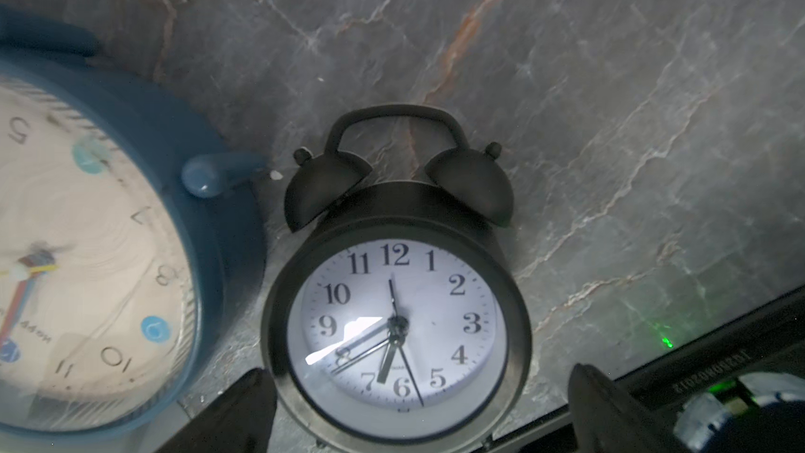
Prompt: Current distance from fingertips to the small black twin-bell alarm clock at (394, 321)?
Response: 0.7 inches

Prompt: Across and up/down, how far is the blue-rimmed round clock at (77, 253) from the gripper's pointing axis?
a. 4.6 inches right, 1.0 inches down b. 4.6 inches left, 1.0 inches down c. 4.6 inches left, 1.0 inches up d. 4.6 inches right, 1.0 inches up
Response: c

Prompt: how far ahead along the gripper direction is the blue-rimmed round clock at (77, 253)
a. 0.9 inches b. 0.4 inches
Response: a

